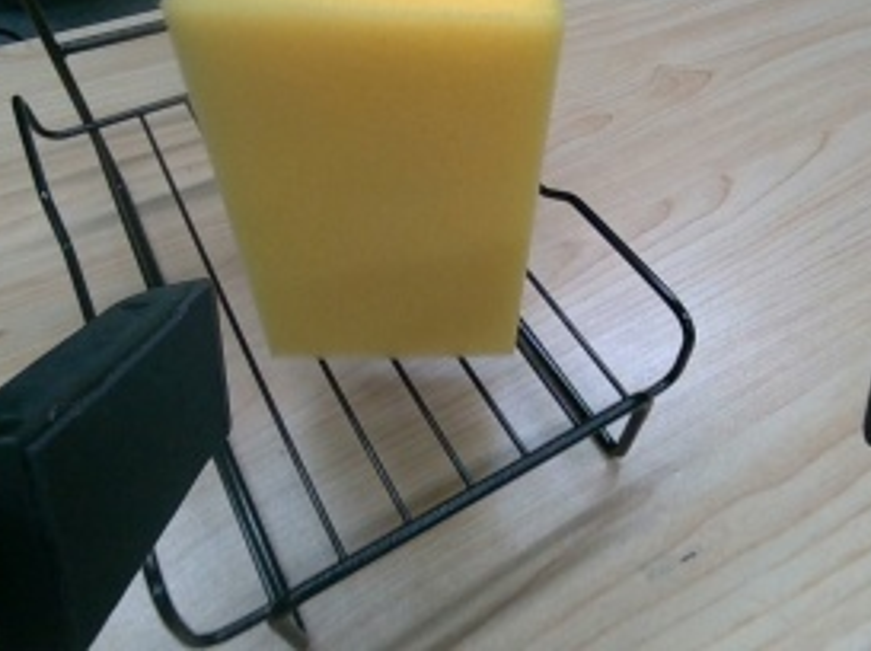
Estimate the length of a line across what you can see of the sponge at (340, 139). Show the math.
True size ~ 6.8 cm
Opposite edges: (202, 133), (543, 149)
Size in the image = sqrt((543 - 202)**2 + (149 - 133)**2) = 341 px
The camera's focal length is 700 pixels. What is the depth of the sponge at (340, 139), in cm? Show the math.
Distance from the camera = focal length * true size / size in the image = 700 * 6.8 / 341 = 14.0 cm
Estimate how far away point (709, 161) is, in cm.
31.1
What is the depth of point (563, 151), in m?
0.310
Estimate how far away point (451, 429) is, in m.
0.225
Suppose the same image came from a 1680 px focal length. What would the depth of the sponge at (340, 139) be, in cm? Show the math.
Distance from the camera = focal length * true size / size in the image = 1680 * 6.8 / 341 = 33.5 cm
